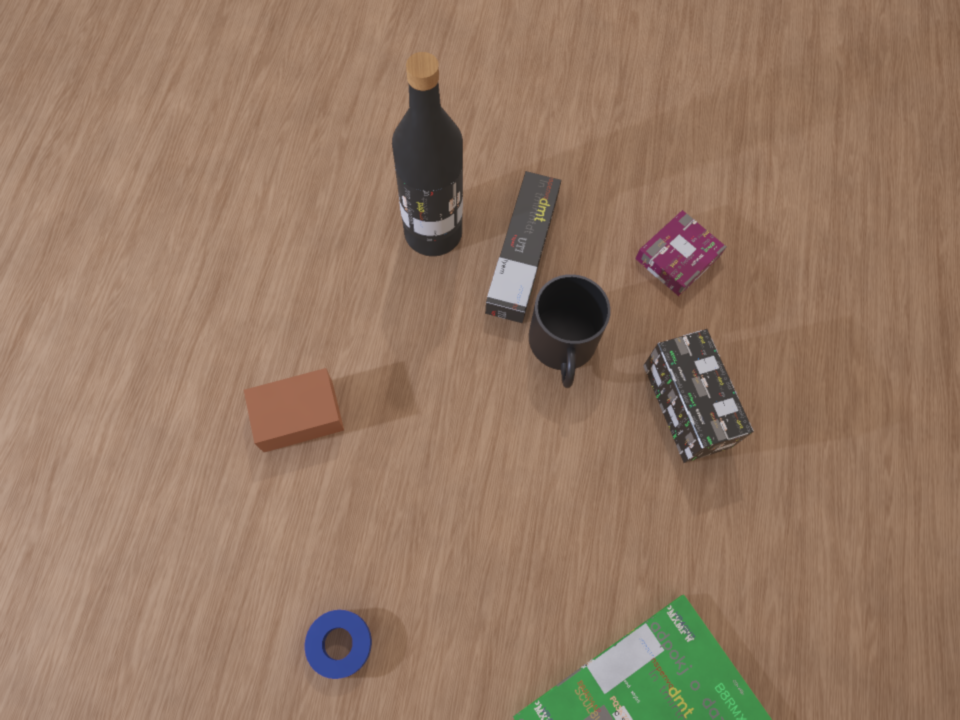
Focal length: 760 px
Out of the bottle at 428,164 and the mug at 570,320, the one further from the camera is the mug.
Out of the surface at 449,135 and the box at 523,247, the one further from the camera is the box at 523,247.
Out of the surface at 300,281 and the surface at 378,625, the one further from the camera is the surface at 300,281.
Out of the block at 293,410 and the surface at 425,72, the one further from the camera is the block at 293,410.
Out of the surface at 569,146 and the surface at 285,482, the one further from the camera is the surface at 569,146.
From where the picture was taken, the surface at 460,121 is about 104.9 cm away.
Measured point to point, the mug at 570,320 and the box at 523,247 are 10.7 cm apart.
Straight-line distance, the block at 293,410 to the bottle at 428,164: 30.8 cm.
